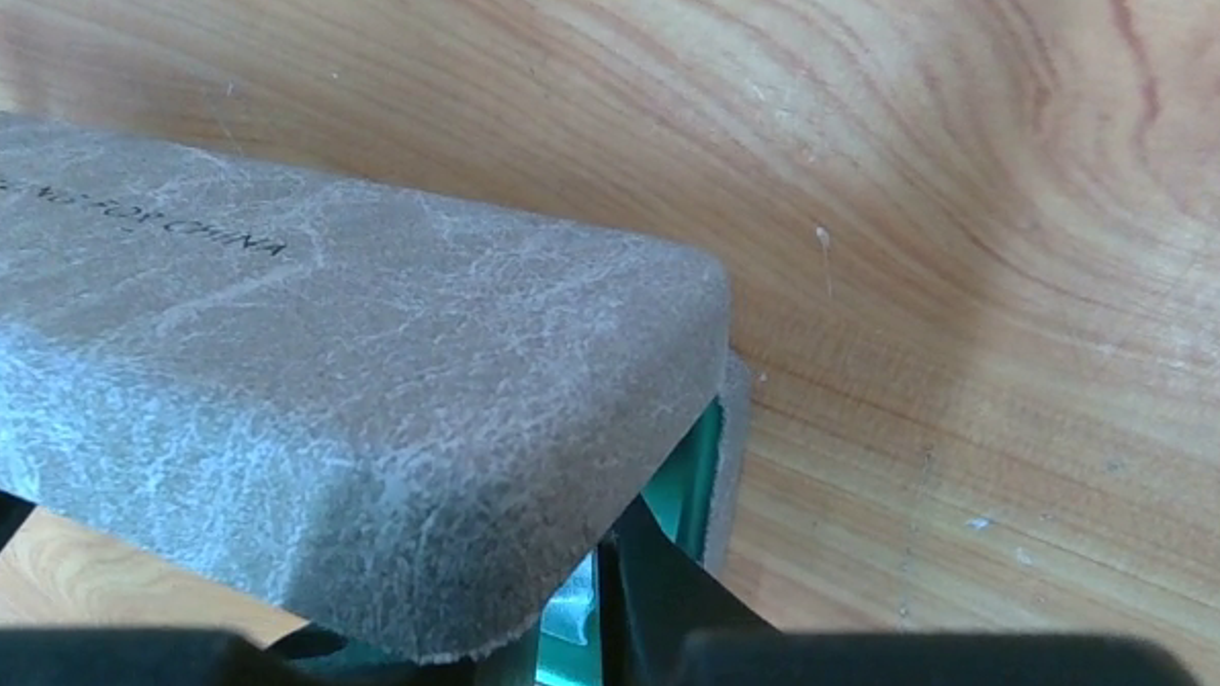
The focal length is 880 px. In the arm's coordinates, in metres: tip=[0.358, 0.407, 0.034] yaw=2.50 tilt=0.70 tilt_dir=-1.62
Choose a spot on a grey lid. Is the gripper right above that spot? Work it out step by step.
Grey lid: pixel (215, 355)
Going straight down, the gripper lands at: (591, 466)
Gap right in the image ≈ -0.002 m
Gap up in the image ≈ 0.040 m
Image right, in the arm's axes = (cos(yaw), sin(yaw)) = (cos(2.50), sin(2.50)) = (-0.801, 0.598)
Image up, in the arm's axes = (-sin(yaw), cos(yaw)) = (-0.598, -0.801)
Move = gap right × image right + gap up × image up = -0.002 × (-0.801, 0.598) + 0.040 × (-0.598, -0.801) = (-0.022, -0.033) m
Goal = tip + move = (0.358, 0.407) + (-0.022, -0.033) = (0.336, 0.374) m
Length of the move = √((-0.022)² + (-0.033)²) = 0.040 m
Lined up (within 0.02 m)? 0.040 ≥ 0.02, so no
